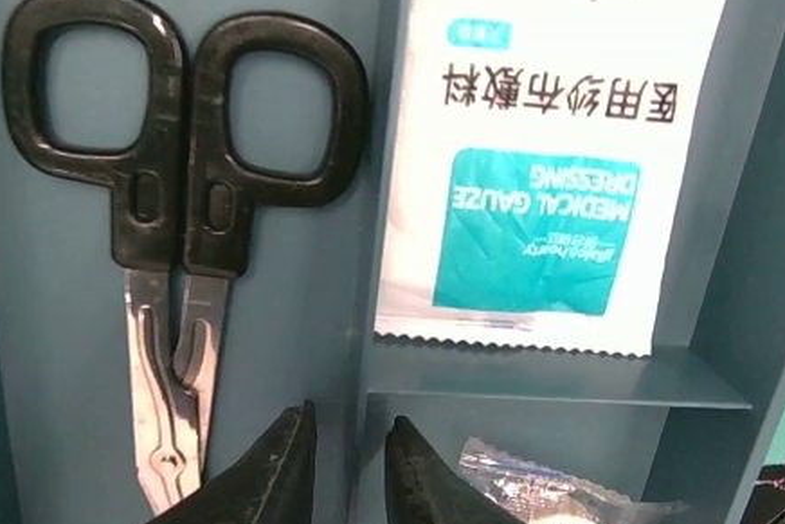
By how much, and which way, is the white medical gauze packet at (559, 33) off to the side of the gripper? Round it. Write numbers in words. Four centimetres right
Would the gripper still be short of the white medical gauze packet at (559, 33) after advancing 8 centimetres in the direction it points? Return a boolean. False
